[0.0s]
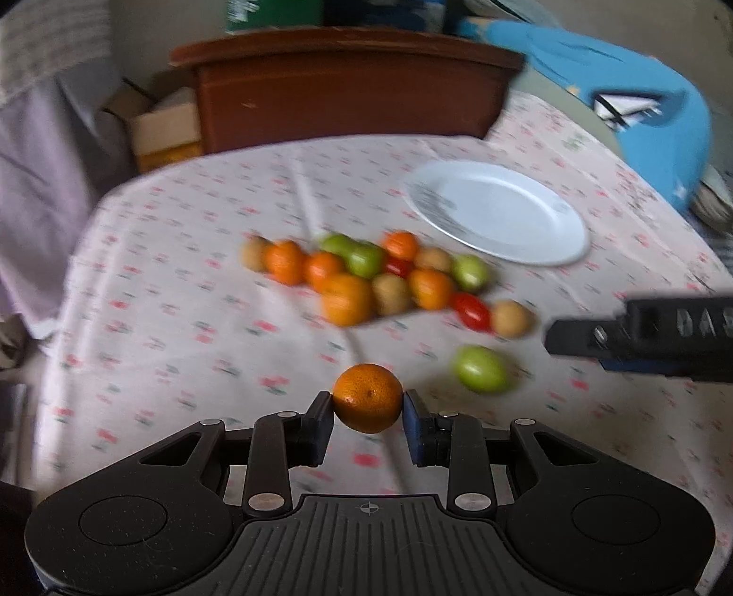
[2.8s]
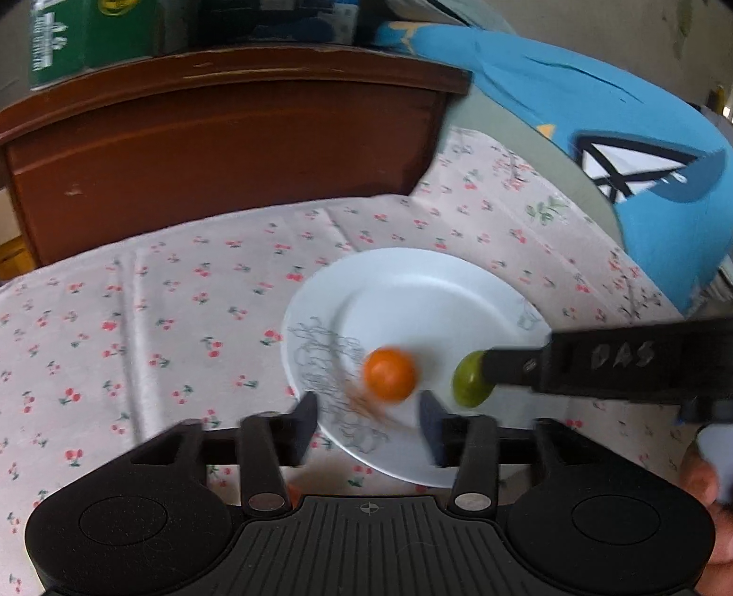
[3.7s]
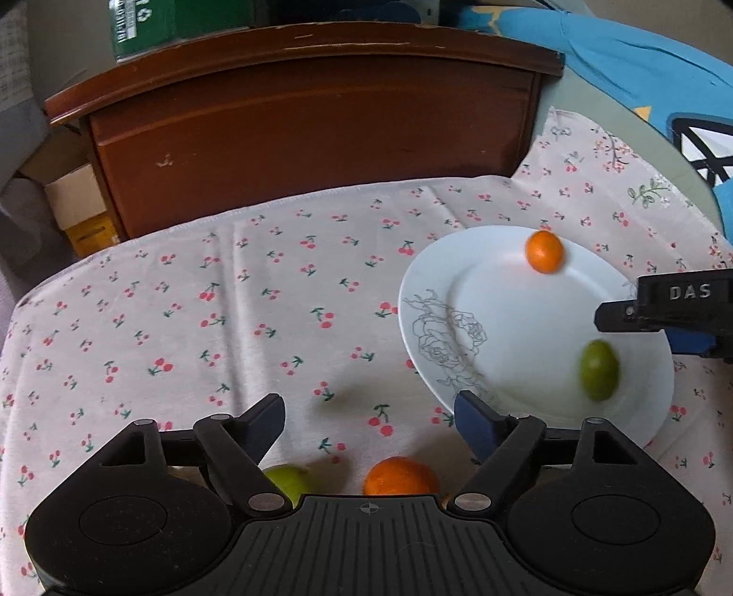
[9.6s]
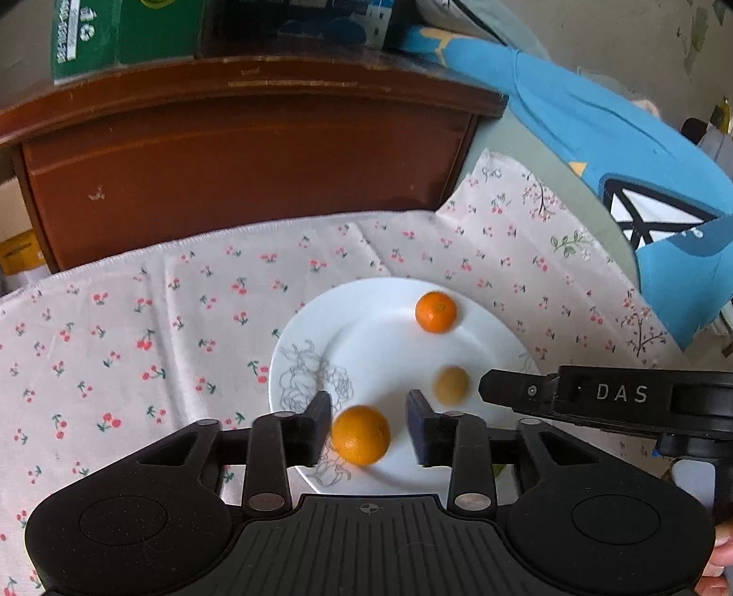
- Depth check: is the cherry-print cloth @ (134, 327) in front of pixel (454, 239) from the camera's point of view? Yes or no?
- Yes.
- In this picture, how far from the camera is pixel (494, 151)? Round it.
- 36 cm.
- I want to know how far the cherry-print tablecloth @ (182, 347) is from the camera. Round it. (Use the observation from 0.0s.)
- 21 cm.
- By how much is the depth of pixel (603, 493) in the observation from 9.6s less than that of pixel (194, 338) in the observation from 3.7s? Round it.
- 16 cm.
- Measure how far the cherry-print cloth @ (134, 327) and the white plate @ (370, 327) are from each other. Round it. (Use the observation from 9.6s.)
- 18 cm.
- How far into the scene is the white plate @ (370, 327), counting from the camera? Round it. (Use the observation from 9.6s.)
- 27 cm.
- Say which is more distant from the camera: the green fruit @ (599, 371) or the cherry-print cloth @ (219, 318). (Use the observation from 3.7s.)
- The cherry-print cloth.
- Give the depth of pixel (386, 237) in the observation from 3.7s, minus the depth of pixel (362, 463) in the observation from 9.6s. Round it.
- 10 cm.
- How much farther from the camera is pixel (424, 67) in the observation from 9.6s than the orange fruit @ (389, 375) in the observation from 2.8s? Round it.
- 11 cm.
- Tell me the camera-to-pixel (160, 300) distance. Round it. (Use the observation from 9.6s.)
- 25 cm.
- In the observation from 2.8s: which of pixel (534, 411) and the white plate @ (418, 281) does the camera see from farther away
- The white plate @ (418, 281).
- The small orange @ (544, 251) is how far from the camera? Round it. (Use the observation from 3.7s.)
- 25 cm.
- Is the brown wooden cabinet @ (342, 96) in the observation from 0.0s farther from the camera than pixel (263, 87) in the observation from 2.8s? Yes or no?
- Yes.
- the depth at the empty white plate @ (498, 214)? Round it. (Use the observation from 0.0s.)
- 35 cm.
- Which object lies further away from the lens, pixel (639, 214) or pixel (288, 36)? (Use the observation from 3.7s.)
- Pixel (639, 214).
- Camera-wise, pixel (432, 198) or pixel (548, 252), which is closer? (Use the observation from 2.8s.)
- Pixel (548, 252).
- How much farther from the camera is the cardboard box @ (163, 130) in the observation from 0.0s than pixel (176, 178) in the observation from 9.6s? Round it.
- 22 cm.
